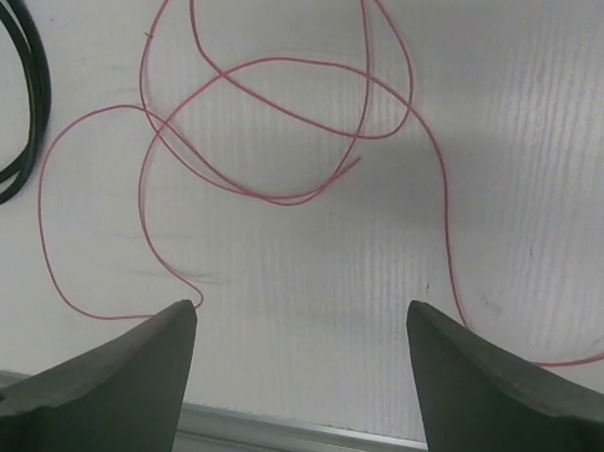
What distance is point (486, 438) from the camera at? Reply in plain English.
In this image, the depth of point (486, 438) is roughly 3.3 inches.
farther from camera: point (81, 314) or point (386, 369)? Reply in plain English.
Checking point (81, 314) against point (386, 369), the farther from the camera turns out to be point (81, 314).
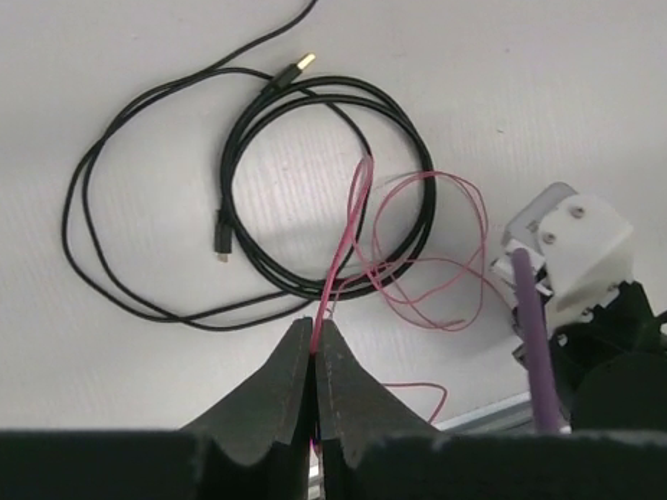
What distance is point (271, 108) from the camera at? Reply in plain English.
In this image, the depth of point (271, 108) is roughly 14.4 inches.
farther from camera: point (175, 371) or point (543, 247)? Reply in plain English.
Checking point (175, 371) against point (543, 247), the farther from the camera turns out to be point (175, 371).
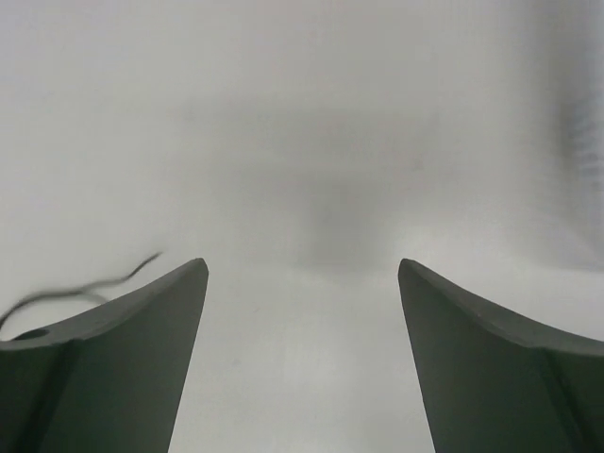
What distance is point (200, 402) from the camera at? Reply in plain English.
In this image, the depth of point (200, 402) is roughly 14.3 inches.
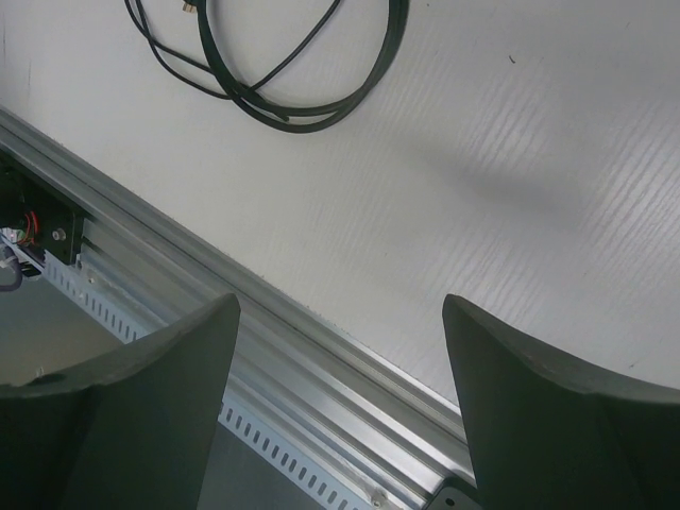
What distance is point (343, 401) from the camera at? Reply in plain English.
In this image, the depth of point (343, 401) is roughly 12.9 inches.
